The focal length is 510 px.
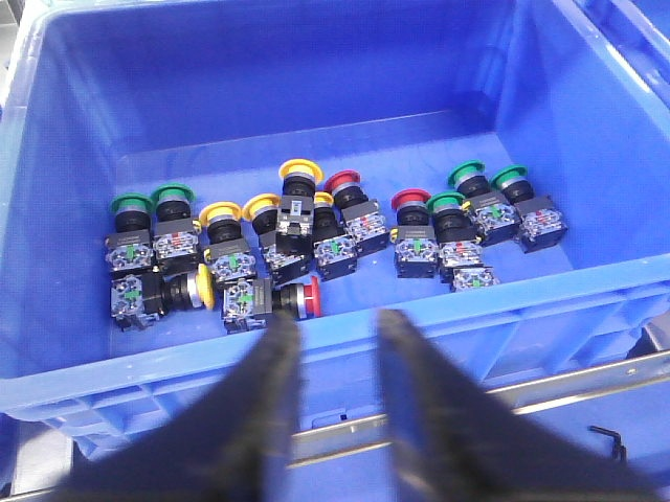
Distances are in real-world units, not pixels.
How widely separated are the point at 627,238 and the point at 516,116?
177mm

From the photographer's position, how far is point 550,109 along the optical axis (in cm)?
45.1

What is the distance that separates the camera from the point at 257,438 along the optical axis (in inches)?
2.91

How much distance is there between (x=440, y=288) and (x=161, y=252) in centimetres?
23.8

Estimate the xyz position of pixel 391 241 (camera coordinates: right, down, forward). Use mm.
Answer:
(51, 12, 473)

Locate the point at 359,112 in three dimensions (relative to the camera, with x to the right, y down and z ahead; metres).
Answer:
(0.026, -0.124, 0.552)

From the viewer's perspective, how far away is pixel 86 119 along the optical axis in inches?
17.85

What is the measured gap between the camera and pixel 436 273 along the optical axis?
45.4 cm

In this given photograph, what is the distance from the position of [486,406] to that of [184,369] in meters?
0.192

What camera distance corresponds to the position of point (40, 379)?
0.774ft

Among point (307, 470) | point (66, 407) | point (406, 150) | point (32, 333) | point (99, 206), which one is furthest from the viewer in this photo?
point (406, 150)

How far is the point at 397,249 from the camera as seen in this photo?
0.439 metres

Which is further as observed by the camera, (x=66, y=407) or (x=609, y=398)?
(x=609, y=398)

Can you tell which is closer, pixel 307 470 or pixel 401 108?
pixel 307 470

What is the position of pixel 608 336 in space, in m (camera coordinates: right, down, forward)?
(0.190, 0.076, 0.361)

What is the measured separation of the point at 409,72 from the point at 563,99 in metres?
0.157

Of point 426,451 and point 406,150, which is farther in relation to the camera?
point 406,150

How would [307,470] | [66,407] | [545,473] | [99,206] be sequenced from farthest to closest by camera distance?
1. [99,206]
2. [307,470]
3. [66,407]
4. [545,473]

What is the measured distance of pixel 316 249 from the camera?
44.0 cm

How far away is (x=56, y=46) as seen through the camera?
16.02 inches

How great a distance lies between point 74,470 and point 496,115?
0.489 metres

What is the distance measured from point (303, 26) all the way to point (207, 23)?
3.22 inches

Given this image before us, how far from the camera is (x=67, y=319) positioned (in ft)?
1.107
